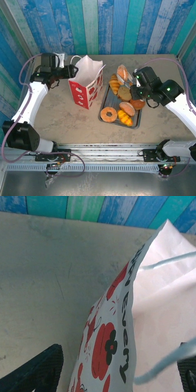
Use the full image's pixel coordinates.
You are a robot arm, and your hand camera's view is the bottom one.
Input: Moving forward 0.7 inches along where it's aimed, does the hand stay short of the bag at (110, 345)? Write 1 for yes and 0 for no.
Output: 1
